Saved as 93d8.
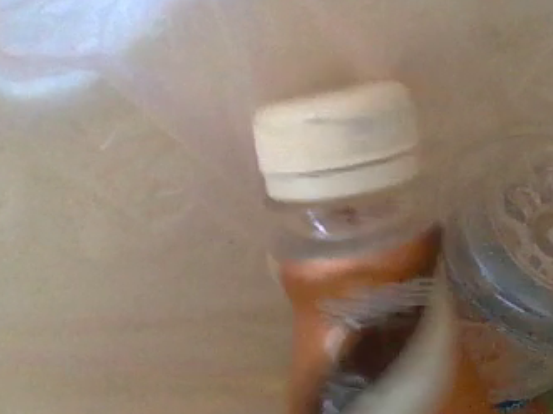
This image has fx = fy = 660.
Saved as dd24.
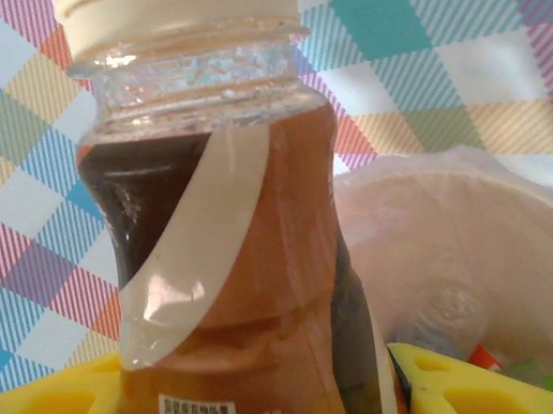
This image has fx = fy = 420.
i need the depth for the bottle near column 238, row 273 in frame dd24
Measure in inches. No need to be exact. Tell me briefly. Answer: Its depth is about 2 inches.
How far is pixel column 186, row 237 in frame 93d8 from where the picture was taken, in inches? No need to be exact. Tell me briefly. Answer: It's roughly 7 inches from the lens.
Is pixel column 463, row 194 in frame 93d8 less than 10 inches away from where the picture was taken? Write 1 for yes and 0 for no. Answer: 1
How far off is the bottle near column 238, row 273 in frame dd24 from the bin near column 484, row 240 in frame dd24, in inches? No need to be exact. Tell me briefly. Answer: It comes to 11 inches.
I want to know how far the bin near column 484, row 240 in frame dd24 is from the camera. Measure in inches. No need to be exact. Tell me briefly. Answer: The bin near column 484, row 240 in frame dd24 sits about 12 inches away.
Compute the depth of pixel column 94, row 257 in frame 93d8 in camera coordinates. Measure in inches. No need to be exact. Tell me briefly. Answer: It's roughly 6 inches from the lens.
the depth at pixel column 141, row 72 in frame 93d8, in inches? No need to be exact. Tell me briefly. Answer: I'd estimate 5 inches.
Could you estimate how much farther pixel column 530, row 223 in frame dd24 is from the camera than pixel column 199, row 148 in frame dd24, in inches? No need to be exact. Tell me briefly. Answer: Around 7 inches, I think.
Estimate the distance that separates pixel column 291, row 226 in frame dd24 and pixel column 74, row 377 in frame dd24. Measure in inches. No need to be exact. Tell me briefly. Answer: Around 2 inches.
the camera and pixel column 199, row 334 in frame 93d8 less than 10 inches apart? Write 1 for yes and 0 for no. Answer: 1
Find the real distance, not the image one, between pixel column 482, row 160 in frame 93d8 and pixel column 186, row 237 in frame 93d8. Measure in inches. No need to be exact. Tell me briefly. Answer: Just about 3 inches.
